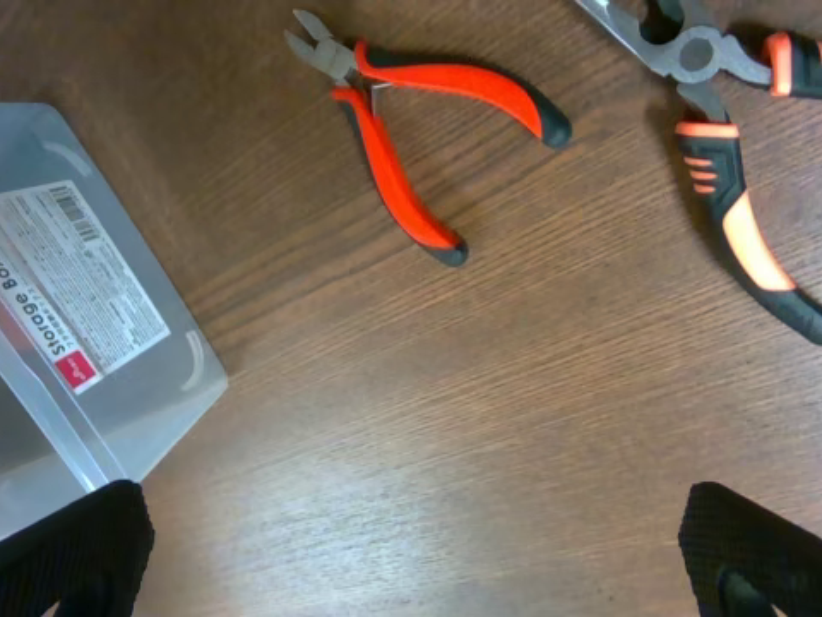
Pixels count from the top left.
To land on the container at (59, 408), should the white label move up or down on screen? down
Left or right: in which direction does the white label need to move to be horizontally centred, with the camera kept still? right
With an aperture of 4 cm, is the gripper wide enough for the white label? no
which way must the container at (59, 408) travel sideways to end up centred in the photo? right
